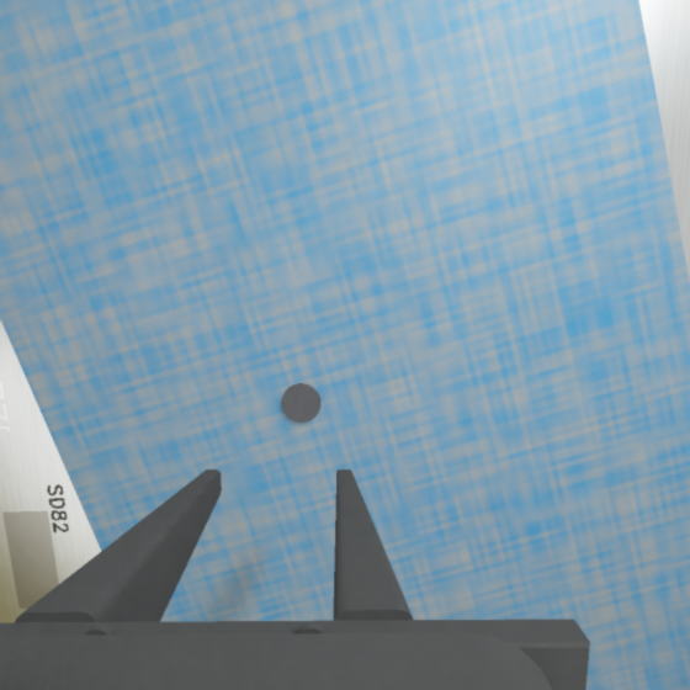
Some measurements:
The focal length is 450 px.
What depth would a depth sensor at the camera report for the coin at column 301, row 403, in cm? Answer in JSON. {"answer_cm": 23.1}
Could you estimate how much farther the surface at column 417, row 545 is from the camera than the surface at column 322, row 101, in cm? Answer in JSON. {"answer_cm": 3.8}
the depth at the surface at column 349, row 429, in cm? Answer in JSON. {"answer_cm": 23.5}
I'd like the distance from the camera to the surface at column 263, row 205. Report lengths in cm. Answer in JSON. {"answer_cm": 21.7}
